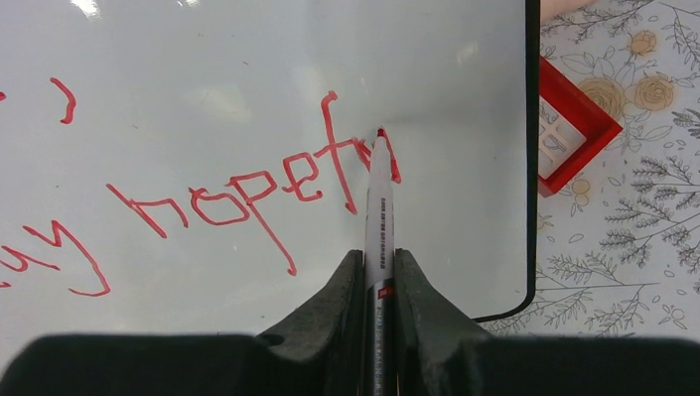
the point at (677, 54) observed depth: 30.2 centimetres
the point at (59, 237) vs the point at (328, 6) farther: the point at (59, 237)
the point at (232, 211) compared to the point at (311, 26), nearer: the point at (311, 26)
farther one between the point at (402, 182) and the point at (7, 343): the point at (7, 343)
Euclidean the point at (402, 182)–the point at (677, 54): 24.5 centimetres
